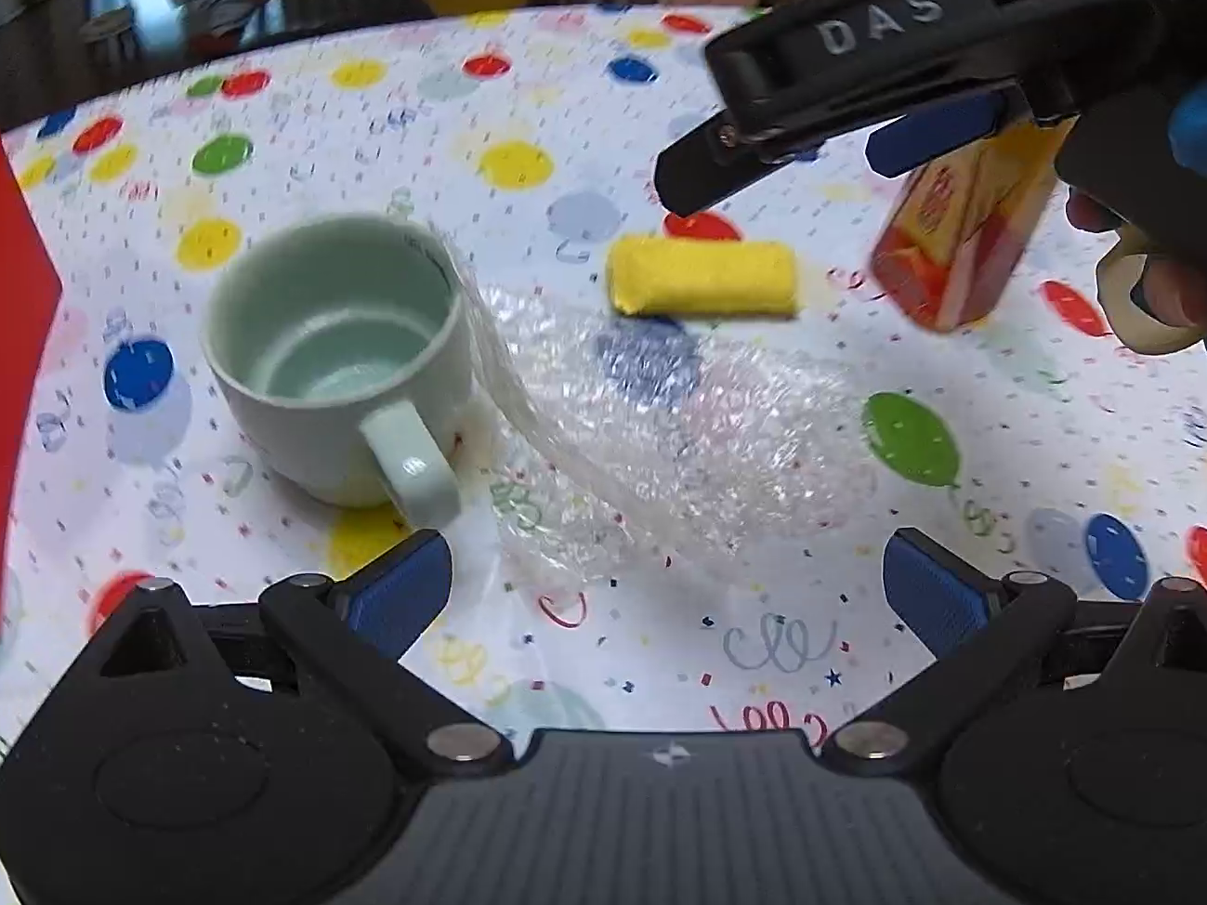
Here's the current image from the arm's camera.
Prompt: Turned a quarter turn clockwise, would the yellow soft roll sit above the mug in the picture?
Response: no

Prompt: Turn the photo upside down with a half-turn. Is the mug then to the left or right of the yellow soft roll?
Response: right

